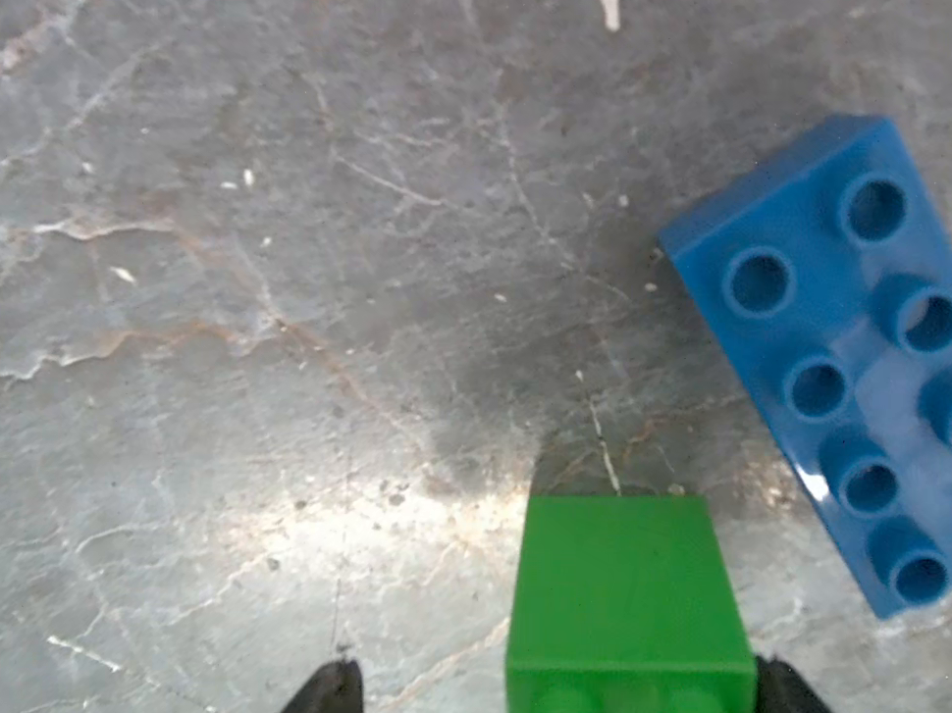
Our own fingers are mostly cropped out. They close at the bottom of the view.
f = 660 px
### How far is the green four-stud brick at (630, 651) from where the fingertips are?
about 1.6 centimetres

